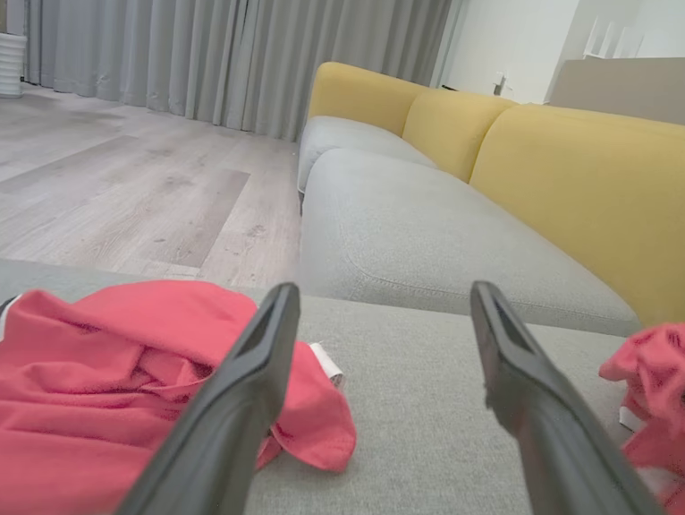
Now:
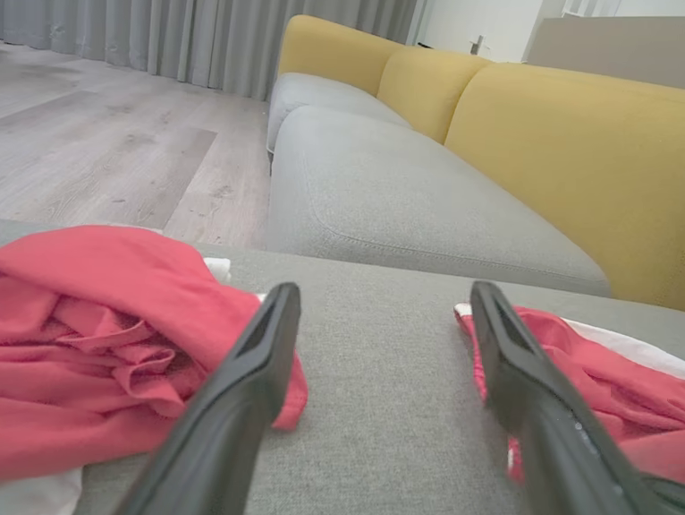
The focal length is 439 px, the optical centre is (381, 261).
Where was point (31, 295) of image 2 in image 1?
[121, 347]
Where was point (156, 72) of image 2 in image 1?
[193, 116]
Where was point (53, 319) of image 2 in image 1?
[138, 368]
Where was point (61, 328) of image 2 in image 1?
[145, 376]
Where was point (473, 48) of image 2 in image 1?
[496, 89]
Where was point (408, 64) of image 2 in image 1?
[432, 106]
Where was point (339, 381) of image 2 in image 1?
[382, 426]
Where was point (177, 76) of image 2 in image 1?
[212, 120]
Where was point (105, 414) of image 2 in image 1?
hidden
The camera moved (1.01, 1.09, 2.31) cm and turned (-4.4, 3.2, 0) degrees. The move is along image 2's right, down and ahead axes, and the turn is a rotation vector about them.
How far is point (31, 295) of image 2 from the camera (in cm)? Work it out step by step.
Match in image 1: (121, 347)
Lens distortion: too large to triangulate
Depth by eye ≈ 17.4 cm
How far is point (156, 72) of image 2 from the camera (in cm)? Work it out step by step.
Match in image 1: (193, 116)
Lens distortion: small
Corrected for the turn = (193, 116) rotated by (4.4, -3.2, 0) degrees = (157, 73)
Parallax in x = 157 - 156 = 1 px, too small to triangulate
Depth by eye ≈ 319.9 cm
